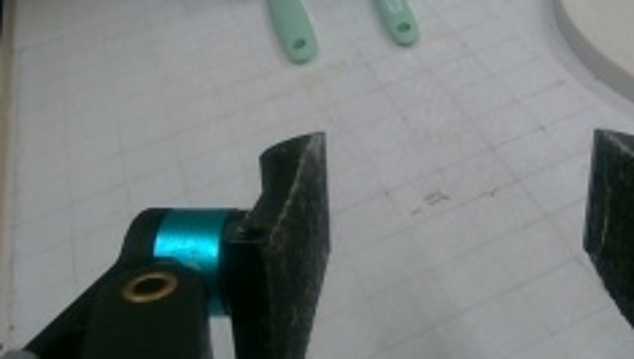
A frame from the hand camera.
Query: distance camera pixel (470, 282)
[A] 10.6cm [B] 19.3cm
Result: B
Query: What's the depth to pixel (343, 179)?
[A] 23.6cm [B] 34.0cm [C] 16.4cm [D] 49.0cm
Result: A
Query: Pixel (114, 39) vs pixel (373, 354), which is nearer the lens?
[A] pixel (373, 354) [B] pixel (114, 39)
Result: A
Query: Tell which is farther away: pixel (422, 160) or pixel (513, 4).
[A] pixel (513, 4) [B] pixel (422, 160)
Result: A
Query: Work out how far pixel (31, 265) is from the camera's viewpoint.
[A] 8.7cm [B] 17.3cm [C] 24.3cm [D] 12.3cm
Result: C
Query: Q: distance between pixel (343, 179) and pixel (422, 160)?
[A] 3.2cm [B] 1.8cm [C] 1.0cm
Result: A
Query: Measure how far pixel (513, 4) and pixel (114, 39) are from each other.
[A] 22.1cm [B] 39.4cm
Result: A
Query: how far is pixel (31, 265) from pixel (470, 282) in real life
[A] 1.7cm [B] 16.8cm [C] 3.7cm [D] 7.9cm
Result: B
